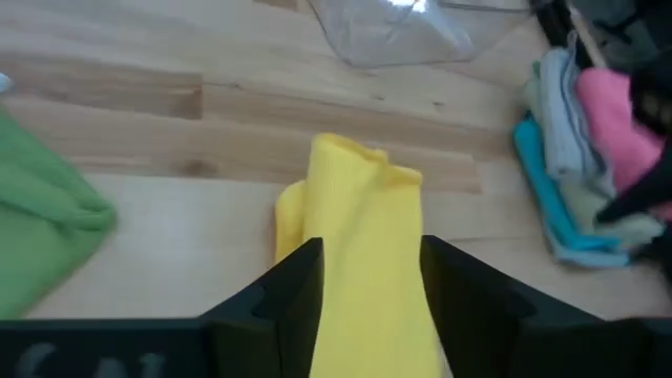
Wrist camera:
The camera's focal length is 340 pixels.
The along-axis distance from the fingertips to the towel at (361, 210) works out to 11cm.
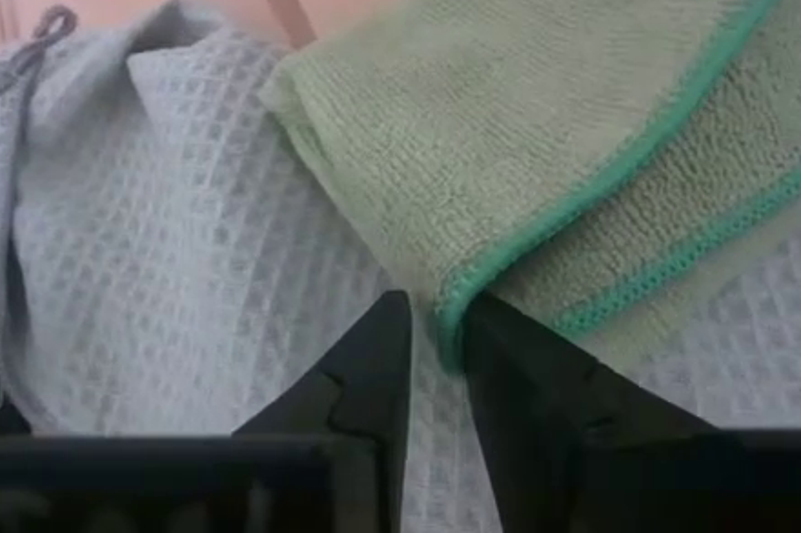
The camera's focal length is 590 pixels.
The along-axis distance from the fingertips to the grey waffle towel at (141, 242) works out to 9cm.
